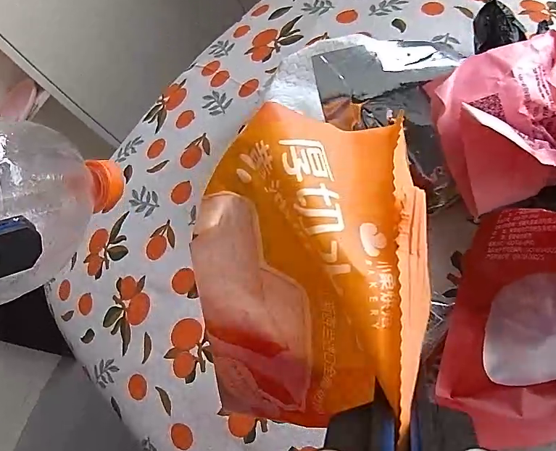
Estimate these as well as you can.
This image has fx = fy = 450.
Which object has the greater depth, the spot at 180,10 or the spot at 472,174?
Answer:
the spot at 180,10
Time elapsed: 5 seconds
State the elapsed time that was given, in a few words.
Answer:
5 seconds
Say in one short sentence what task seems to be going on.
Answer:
A gripper is picking up an orange food package from among other wrappers on a table.
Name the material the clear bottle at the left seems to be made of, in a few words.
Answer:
Clear plastic
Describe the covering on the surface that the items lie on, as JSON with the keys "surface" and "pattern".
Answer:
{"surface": "tablecloth", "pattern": "orange fruit and leaves on white"}
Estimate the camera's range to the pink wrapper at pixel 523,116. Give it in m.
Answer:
~0.225 m
